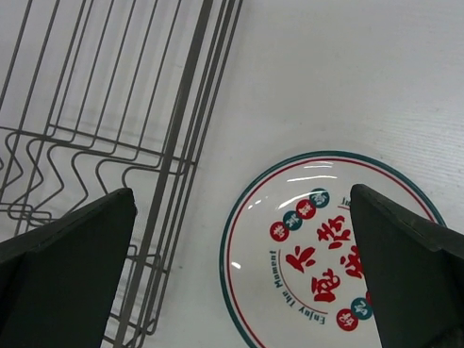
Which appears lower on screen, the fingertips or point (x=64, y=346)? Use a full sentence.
In the photo, point (x=64, y=346) appears lower than the fingertips.
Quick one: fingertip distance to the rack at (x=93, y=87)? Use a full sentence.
The gap between the jaw tips and the rack at (x=93, y=87) is about 36.4 cm.
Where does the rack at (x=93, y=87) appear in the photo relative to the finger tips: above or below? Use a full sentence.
In the photo, the rack at (x=93, y=87) is above the finger tips.
